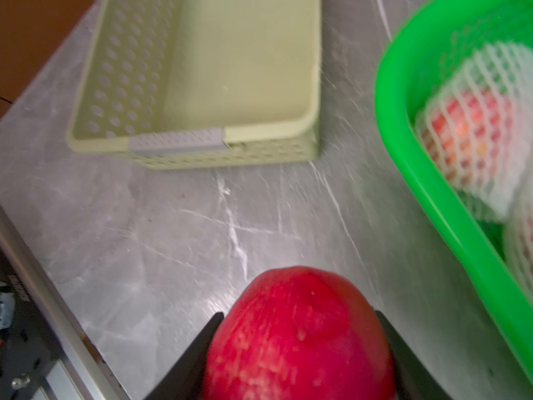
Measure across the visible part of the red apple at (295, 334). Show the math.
True span: about 5.0 cm
Edge pixels: (215, 334), (384, 334)
Apparent span = 384 - 215 = 169 px
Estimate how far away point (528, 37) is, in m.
0.163
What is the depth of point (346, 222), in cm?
20.5
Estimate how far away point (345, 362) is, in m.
0.056
